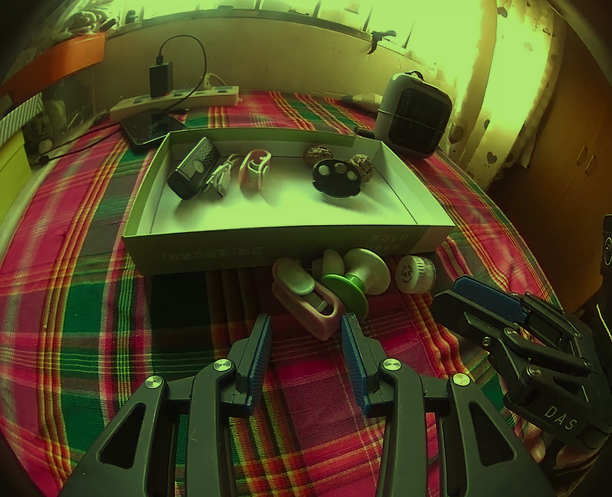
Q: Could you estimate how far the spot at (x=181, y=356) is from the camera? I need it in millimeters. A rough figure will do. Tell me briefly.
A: 106 millimetres or so.
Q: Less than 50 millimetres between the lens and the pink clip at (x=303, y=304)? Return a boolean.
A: false
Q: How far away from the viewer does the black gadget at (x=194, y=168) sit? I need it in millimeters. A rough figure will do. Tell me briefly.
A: That's 167 millimetres.
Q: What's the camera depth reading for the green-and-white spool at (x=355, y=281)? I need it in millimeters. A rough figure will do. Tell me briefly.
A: I'd say 129 millimetres.
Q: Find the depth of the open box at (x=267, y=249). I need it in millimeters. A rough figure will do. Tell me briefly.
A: It's about 136 millimetres away.
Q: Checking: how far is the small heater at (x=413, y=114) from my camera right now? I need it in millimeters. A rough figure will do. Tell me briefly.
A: Around 277 millimetres.
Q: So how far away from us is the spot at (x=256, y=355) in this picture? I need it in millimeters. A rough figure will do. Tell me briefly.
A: Depth: 86 millimetres.
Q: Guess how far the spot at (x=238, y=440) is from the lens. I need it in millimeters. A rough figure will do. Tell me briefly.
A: About 87 millimetres from the camera.
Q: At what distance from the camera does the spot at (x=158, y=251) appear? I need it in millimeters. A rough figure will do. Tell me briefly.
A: Close to 112 millimetres.
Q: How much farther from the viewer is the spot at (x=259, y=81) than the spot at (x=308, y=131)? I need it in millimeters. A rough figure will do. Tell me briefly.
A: The gap is 220 millimetres.
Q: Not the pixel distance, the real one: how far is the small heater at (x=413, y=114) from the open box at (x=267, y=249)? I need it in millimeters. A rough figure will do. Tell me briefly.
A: The distance is about 313 millimetres.
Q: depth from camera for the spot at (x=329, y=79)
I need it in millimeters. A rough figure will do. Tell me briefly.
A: I'd say 479 millimetres.
